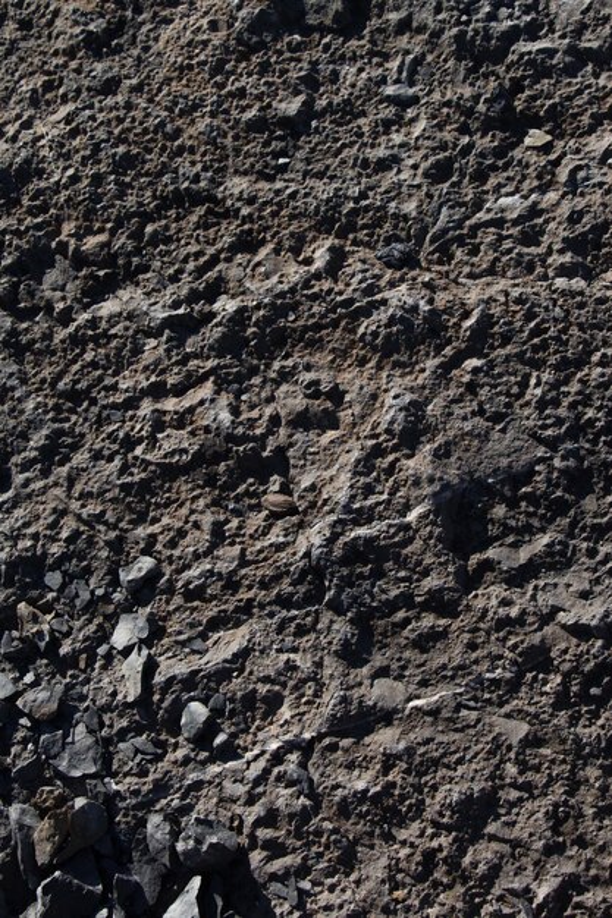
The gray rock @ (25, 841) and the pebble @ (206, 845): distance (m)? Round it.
Around 0.14 m, point to point.
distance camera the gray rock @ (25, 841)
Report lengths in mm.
1438 mm or so.
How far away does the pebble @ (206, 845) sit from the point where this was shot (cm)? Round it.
140 cm or so.
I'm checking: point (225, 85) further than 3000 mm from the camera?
No.
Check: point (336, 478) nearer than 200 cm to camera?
Yes.
